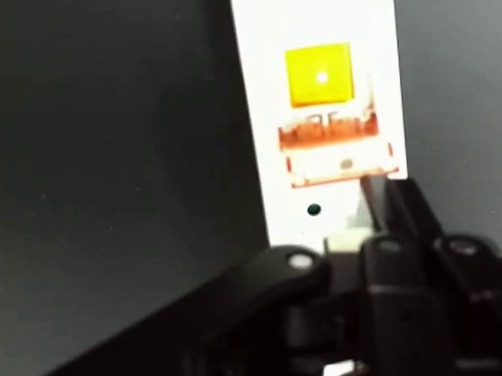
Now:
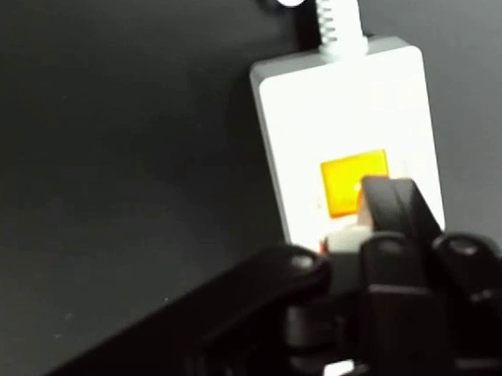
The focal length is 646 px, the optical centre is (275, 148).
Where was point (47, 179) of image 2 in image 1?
[27, 59]
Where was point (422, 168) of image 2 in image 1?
[383, 65]
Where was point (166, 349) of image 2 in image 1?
on the gripper
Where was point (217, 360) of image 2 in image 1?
on the gripper
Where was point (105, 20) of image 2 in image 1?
out of view
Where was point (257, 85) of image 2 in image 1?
out of view
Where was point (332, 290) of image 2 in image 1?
on the gripper
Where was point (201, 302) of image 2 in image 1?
on the gripper
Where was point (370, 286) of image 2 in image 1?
on the gripper
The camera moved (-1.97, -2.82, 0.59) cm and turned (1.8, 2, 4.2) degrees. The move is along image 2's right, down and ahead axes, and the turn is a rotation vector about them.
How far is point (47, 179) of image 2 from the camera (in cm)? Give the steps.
In image 1: (27, 59)
Lens distortion: small
Corrected for the turn = (27, 59) rotated by (-1.8, -2, -4.2) degrees = (-4, 98)
Shift in y = 98 - 179 = -81 px
Pixels from centre = 98 - 148 = -50 px
Depth = (focal length * move down - pixels from centre * move ahead) / shift = (646 * (-2.82) - (-50) * 0.59) / (-81) = (-1821.72 - (-29.5)) / (-81) = -1792.22 / (-81) = 22.1 cm
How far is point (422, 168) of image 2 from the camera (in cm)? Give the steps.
In image 1: (383, 65)
Lens distortion: small
Corrected for the turn = (383, 65) rotated by (-1.8, -2, -4.2) degrees = (354, 79)
Shift in y = 79 - 168 = -89 px
Pixels from centre = 79 - 148 = -69 px
Depth = (focal length * move down - pixels from centre * move ahead) / shift = (646 * (-2.82) - (-69) * 0.59) / (-89) = (-1821.72 - (-40.71)) / (-89) = -1781.01 / (-89) = 20.0 cm
